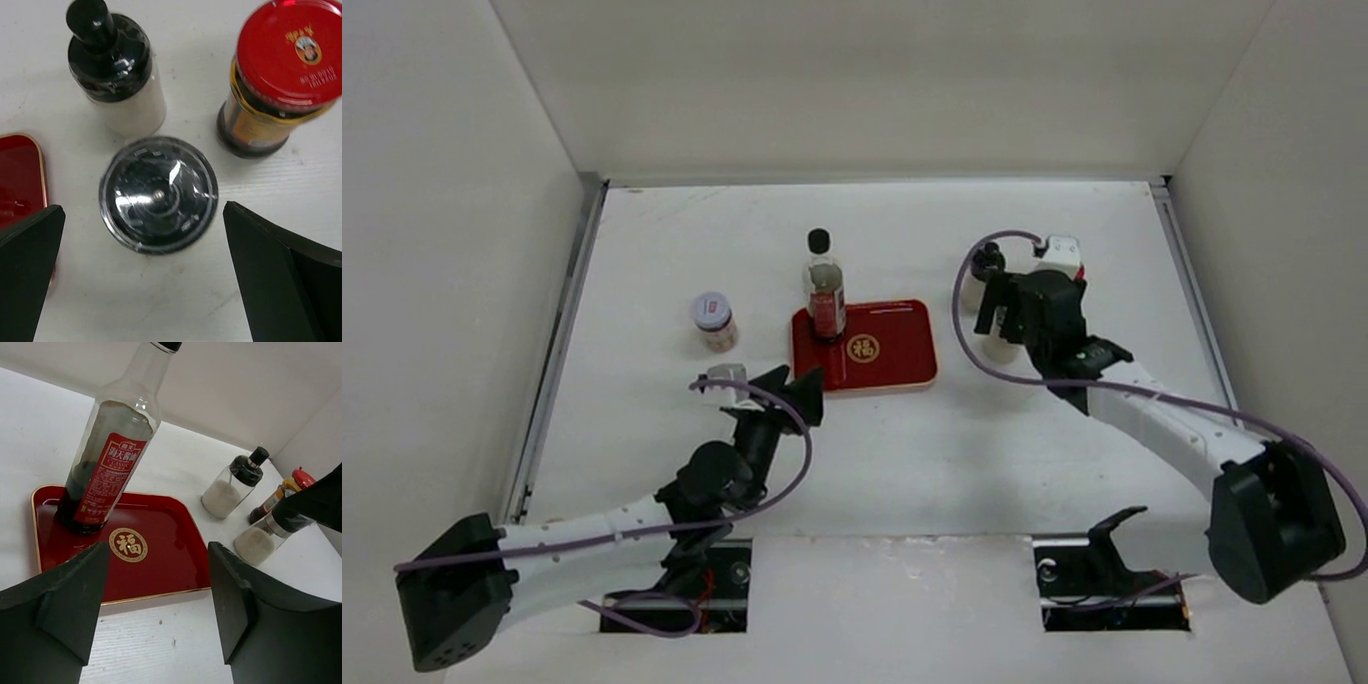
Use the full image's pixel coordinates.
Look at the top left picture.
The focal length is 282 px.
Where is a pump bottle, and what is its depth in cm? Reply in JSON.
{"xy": [112, 65], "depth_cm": 18.0}
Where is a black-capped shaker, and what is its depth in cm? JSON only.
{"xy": [157, 185], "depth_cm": 14.7}
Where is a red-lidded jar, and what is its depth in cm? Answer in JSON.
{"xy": [293, 65], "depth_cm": 14.5}
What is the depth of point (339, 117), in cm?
26.9
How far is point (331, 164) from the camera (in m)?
0.262
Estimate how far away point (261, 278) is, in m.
0.099
